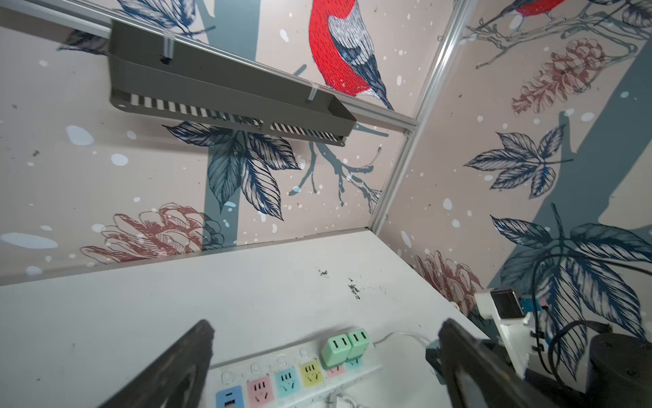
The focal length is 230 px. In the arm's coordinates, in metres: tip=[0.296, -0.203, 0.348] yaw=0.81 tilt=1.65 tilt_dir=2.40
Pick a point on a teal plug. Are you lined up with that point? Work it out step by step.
Teal plug: at (358, 339)
Going straight down, the gripper lands: below the picture
Offset right in the picture ≈ 0.141 m
Offset up in the picture ≈ 0.217 m
Picture right, in the arm's axes = (cos(yaw), sin(yaw)) = (cos(0.81), sin(0.81)) = (0.689, 0.724)
Picture up, in the arm's axes = (-sin(yaw), cos(yaw)) = (-0.724, 0.689)
Move = offset right · picture right + offset up · picture up = 0.141 · (0.689, 0.724) + 0.217 · (-0.724, 0.689) = (-0.060, 0.252) m
Target = tip + move = (0.296, -0.203) + (-0.060, 0.252) = (0.236, 0.049) m
Length of the move = √((-0.060)² + 0.252²) = 0.259 m
Lined up (within 0.02 m)? 0.259 ≥ 0.02, so no
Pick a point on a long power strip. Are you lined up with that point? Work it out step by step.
Long power strip: at (284, 378)
Going straight down, the gripper lands: below the picture
Offset right in the picture ≈ 0.025 m
Offset up in the picture ≈ 0.166 m
Picture right, in the arm's axes = (cos(yaw), sin(yaw)) = (cos(0.81), sin(0.81)) = (0.689, 0.724)
Picture up, in the arm's axes = (-sin(yaw), cos(yaw)) = (-0.724, 0.689)
Move = offset right · picture right + offset up · picture up = 0.025 · (0.689, 0.724) + 0.166 · (-0.724, 0.689) = (-0.103, 0.132) m
Target = tip + move = (0.296, -0.203) + (-0.103, 0.132) = (0.193, -0.071) m
Length of the move = √((-0.103)² + 0.132²) = 0.167 m
Lined up (within 0.02 m)? 0.167 ≥ 0.02, so no
